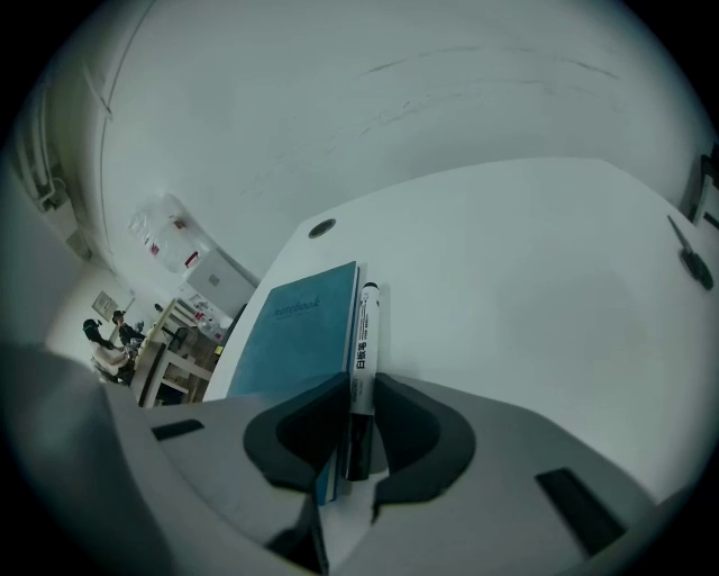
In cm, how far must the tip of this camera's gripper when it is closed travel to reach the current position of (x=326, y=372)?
2.5

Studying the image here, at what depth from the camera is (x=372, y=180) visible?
52.5cm

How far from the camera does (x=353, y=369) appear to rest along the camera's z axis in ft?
0.398

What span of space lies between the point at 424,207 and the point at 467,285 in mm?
169

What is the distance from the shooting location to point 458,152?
406 millimetres

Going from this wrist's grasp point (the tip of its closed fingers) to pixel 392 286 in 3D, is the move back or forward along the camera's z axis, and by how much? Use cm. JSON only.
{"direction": "forward", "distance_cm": 6.1}

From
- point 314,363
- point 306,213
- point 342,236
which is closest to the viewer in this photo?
point 314,363

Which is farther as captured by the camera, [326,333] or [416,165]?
[416,165]

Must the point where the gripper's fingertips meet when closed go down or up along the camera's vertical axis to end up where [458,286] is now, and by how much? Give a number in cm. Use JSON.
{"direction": "up", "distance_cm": 5.5}

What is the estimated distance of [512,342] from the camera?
9.0cm

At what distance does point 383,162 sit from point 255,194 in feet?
1.754

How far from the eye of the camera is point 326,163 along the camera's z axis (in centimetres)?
49.9

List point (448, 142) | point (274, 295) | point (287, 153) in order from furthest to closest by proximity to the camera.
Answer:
point (287, 153), point (448, 142), point (274, 295)

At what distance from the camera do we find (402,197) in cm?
29.9

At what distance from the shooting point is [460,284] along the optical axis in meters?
0.137

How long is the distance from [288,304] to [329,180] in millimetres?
530

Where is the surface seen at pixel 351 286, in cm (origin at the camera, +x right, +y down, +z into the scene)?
(-1.0, -0.2, 17.4)

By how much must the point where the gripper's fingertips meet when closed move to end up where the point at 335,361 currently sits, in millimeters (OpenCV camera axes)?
(-13, 3, 17)

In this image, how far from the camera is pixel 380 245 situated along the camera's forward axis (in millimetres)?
222

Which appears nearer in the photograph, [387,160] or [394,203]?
[394,203]

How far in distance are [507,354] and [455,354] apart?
0.036 metres

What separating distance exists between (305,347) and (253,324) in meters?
0.137

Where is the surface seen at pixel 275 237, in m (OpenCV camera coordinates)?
(-0.415, -0.248, 0.760)

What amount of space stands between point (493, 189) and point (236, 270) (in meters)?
1.276

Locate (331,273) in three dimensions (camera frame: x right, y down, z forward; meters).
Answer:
(-0.035, -0.018, 0.204)

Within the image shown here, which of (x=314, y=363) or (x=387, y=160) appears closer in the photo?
(x=314, y=363)

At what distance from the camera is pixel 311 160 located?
49.3cm
